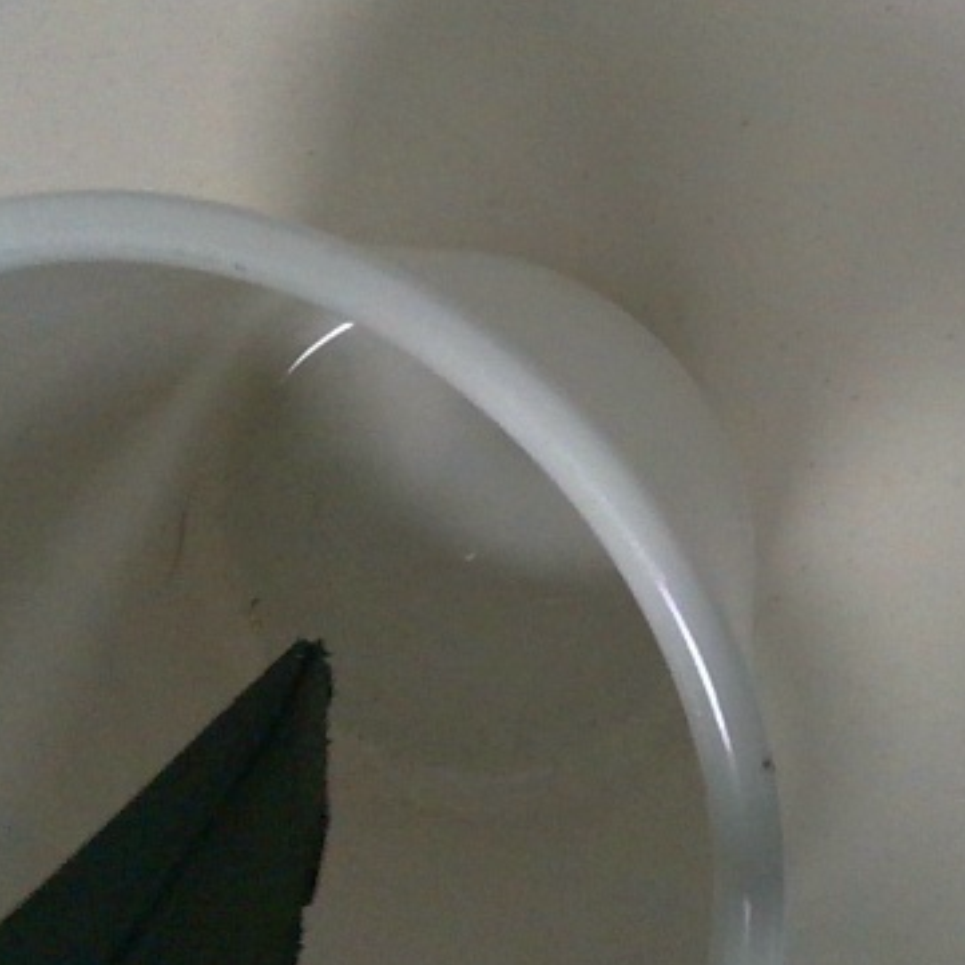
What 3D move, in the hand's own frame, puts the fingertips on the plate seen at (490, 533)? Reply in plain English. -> The gripper should go 0.020 m left, 0.026 m down and 0.053 m forward.
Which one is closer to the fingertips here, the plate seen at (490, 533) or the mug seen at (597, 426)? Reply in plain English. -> I'd say the mug.
